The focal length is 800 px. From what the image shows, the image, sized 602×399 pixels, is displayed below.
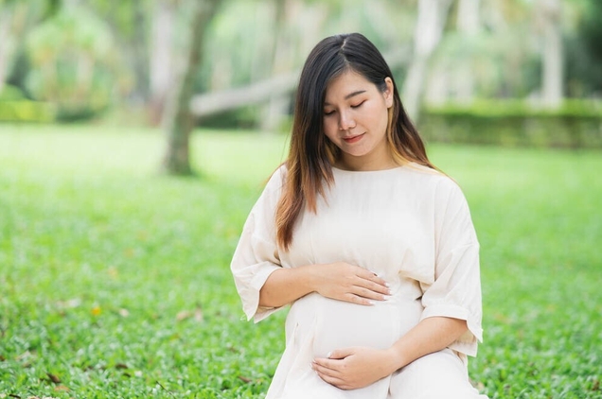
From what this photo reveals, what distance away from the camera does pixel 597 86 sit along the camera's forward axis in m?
39.6

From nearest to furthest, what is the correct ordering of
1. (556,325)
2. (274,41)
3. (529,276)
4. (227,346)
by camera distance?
(227,346)
(556,325)
(529,276)
(274,41)

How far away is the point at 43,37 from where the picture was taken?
109 ft

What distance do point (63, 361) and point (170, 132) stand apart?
9.96 meters

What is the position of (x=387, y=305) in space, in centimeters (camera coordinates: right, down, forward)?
(29, 35, 264)

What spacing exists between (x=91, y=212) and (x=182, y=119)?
4.36 metres

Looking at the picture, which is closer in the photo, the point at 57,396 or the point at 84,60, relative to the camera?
the point at 57,396

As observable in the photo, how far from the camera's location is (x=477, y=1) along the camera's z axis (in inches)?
1149

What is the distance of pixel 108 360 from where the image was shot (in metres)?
4.39

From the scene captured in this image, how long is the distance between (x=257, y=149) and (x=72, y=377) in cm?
1807

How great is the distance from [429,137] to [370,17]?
519 inches

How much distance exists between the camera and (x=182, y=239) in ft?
28.7

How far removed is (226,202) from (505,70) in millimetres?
36565

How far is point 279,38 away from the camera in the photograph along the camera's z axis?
34031mm

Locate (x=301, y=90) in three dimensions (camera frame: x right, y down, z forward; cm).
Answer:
(0, -36, 263)

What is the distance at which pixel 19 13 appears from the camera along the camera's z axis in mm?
32781

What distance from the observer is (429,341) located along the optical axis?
2.57 metres

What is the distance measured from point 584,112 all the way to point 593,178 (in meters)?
9.15

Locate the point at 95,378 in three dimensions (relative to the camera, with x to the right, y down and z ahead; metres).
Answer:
(-1.02, 0.89, 3.99)

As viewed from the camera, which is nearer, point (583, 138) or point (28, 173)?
point (28, 173)

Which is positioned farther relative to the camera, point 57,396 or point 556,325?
point 556,325

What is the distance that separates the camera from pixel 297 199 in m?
2.70

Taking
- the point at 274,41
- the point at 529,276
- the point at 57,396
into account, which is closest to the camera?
the point at 57,396
